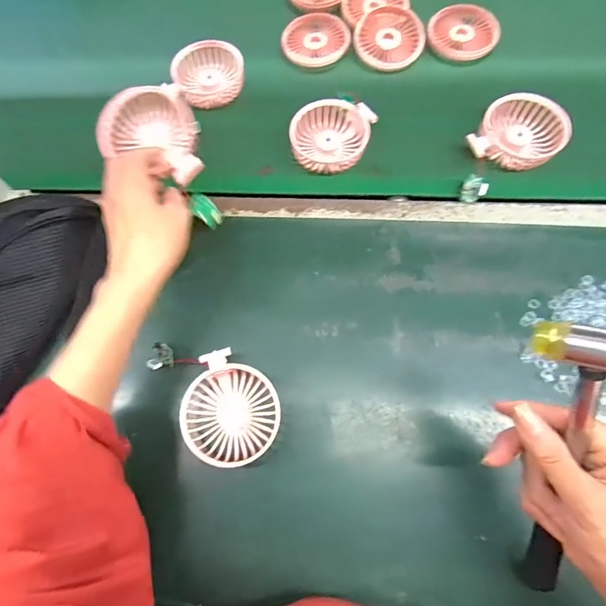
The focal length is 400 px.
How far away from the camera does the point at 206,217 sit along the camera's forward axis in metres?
0.403

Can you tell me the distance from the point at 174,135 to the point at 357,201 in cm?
21.1

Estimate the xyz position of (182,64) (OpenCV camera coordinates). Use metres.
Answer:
(-0.154, -0.302, 0.498)

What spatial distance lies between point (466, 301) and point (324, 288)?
149 millimetres

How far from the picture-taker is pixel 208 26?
1.926 ft

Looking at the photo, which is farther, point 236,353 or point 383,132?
point 383,132

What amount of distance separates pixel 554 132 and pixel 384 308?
29.6 centimetres

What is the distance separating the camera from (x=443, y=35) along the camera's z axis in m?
0.551

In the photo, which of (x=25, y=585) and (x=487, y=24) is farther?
(x=487, y=24)

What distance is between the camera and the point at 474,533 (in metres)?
0.377

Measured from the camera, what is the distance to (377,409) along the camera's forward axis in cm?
39.5

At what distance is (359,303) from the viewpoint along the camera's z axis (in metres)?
0.417

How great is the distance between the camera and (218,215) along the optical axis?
0.411m

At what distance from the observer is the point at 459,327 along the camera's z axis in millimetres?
423

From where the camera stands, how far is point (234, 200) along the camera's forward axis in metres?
0.468

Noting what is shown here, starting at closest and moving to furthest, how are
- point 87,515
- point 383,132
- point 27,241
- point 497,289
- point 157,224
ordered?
point 87,515 → point 157,224 → point 27,241 → point 497,289 → point 383,132

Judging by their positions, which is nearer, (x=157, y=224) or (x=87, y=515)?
(x=87, y=515)

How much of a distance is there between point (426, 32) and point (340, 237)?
1.056 ft

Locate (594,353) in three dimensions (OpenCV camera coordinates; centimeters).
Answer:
(16.0, 2.8, 23.5)

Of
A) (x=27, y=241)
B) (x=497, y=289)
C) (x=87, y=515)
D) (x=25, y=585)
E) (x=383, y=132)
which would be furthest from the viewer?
(x=383, y=132)

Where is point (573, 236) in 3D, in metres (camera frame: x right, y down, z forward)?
(0.293, -0.073, 0.463)

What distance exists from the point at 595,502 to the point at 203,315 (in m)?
0.341

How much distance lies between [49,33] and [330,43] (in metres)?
0.433
